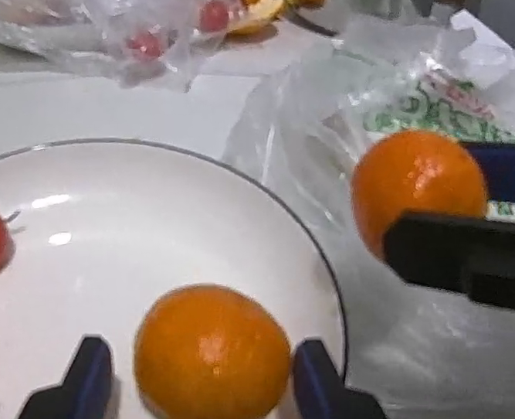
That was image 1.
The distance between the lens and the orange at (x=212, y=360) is 11.0cm.
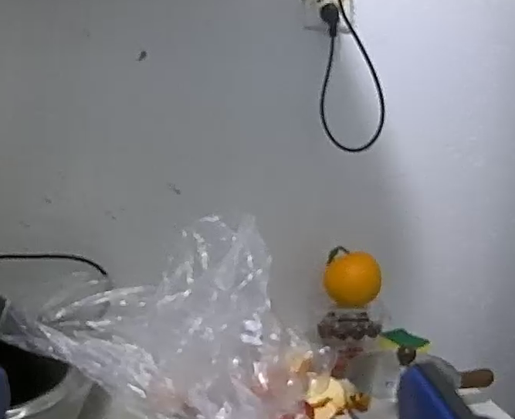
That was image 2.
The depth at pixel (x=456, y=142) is 88.8cm.
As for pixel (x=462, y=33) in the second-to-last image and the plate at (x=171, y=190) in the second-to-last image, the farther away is pixel (x=462, y=33) in the second-to-last image.
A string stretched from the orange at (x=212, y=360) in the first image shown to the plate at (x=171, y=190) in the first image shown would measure 10.2cm.
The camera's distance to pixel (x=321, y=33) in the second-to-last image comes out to 43.8cm.
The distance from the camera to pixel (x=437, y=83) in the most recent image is 87.0cm.
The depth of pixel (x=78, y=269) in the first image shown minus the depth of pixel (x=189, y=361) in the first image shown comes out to 6.8cm.
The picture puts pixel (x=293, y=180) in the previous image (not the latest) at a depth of 20.3cm.
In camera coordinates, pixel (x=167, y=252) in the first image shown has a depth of 18.9cm.
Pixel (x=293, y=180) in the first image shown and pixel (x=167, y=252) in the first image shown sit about 6.1cm from each other.
